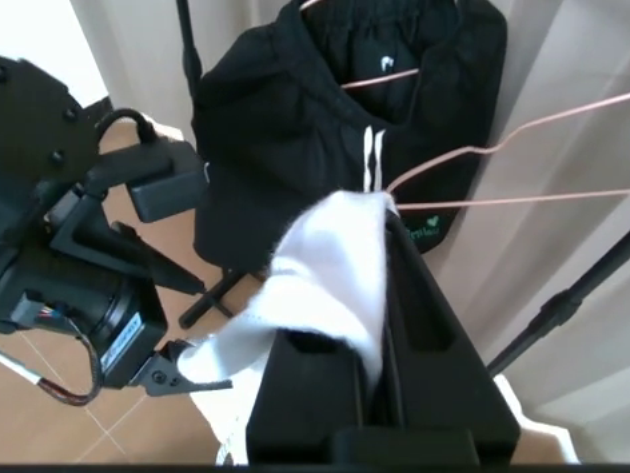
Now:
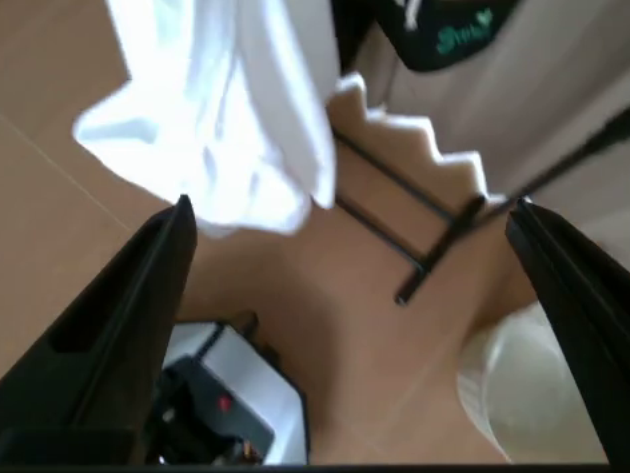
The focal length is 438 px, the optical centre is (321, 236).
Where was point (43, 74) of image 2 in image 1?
hidden
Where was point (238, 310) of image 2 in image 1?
out of view
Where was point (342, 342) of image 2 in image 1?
out of view
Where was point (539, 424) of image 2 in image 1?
out of view
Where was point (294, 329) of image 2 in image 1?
out of view
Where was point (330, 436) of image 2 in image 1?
out of view
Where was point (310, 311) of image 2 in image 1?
out of view
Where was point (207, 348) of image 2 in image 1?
out of view
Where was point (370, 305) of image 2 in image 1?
out of view
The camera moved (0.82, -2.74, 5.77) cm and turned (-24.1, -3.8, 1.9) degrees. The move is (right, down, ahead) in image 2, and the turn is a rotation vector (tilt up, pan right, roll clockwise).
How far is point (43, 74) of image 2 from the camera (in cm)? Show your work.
In image 1: hidden, so can't triangulate
Depth ≈ 140.1 cm
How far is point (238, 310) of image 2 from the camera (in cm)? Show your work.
In image 1: out of view, so can't triangulate
Depth ≈ 125.0 cm
